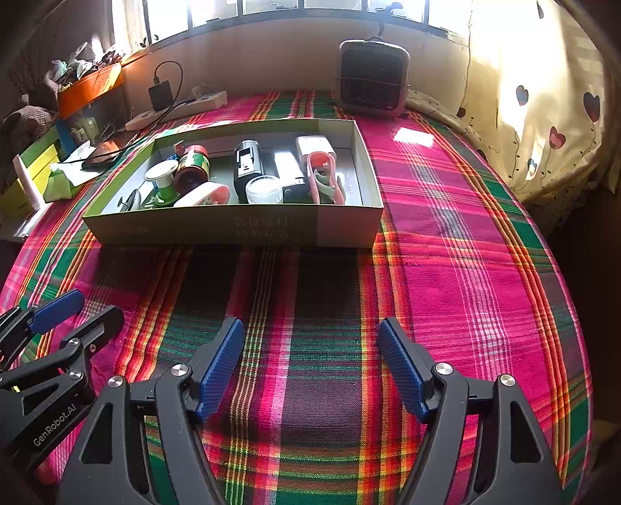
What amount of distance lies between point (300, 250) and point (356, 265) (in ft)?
0.12

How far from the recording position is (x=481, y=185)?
0.21 metres

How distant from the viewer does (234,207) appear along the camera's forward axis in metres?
0.13

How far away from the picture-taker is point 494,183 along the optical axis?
8.72 inches

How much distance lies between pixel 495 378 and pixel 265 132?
0.29 meters

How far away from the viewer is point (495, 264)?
14.6 centimetres

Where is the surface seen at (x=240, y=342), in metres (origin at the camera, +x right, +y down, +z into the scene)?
(-0.033, 0.040, 0.107)

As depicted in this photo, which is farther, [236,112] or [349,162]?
[236,112]

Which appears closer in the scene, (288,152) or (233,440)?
(233,440)

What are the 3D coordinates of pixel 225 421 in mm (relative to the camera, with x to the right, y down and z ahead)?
(-40, 78, 92)

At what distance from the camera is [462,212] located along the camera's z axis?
0.600 ft

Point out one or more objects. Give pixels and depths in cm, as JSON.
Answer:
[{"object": "white jar", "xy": [264, 189], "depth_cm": 16.5}, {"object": "small grey heater", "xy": [373, 78], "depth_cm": 27.7}, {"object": "shallow green cardboard box", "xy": [241, 227], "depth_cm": 14.3}, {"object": "white-topped green spool", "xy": [163, 177], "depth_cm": 16.7}, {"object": "red-and-green can", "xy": [193, 165], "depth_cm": 17.5}, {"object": "pink clip", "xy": [324, 181], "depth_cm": 17.4}]

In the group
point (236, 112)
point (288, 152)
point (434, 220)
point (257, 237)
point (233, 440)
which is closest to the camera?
point (233, 440)

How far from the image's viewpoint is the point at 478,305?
0.13 metres

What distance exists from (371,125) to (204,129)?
0.23m

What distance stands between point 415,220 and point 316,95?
0.40 meters

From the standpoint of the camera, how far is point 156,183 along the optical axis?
17.3 centimetres

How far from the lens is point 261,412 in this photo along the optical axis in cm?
9.5
